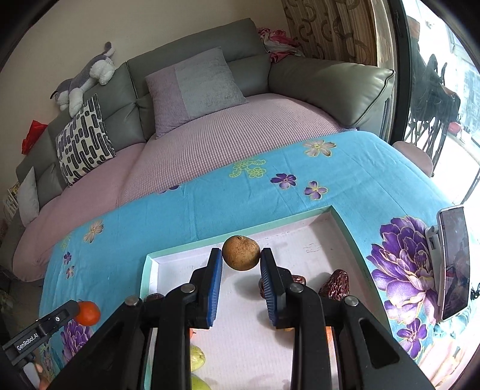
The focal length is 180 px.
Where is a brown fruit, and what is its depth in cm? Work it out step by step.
Pixel: (240, 252)
Edges: (241, 235), (241, 270)
Span in pixels = 270 - 235 = 35 px
Actual span ≈ 2.4 cm
Depth = focal length × actual span / span in pixels = 180 × 2.4 / 35 = 12.3 cm
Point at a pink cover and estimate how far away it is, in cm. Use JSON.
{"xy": [272, 121], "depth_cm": 51.3}
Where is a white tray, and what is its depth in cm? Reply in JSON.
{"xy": [249, 355], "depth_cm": 16.4}
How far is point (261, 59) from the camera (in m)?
0.764
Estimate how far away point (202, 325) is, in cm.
6.8
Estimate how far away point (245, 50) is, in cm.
75.0
